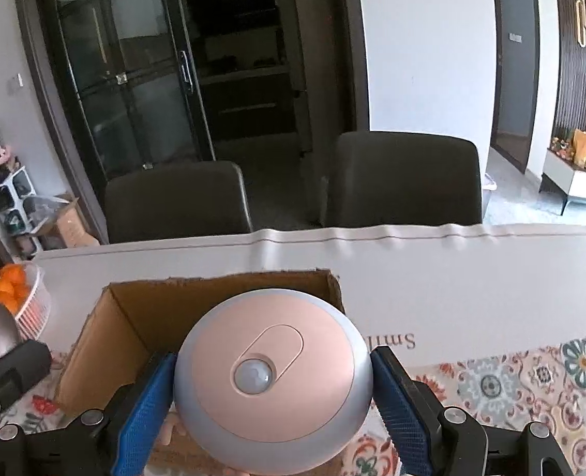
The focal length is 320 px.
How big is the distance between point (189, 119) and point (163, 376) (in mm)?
1489

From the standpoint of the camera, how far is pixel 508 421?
10.21 inches

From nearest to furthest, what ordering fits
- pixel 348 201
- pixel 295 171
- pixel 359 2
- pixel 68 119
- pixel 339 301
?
pixel 339 301 < pixel 348 201 < pixel 359 2 < pixel 68 119 < pixel 295 171

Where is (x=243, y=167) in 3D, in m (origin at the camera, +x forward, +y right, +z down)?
(2.704, -0.419, -0.615)

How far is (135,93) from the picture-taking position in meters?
1.30

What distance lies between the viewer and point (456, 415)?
0.07m

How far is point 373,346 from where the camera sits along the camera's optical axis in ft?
1.24

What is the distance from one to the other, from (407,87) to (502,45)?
268.9 centimetres

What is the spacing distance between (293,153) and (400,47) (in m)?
1.82

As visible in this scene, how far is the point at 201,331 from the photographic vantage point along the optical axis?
0.10 meters

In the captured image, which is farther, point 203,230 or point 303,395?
point 203,230

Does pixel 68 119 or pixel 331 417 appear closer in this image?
pixel 331 417

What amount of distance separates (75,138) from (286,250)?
1546 mm

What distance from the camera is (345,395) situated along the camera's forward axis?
89mm

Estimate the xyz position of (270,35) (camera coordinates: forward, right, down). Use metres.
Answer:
(2.774, -0.193, -2.078)

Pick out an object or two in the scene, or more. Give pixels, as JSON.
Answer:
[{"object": "patterned cloth", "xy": [552, 378]}]

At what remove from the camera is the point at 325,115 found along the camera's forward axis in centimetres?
147.2

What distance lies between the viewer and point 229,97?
2981 mm
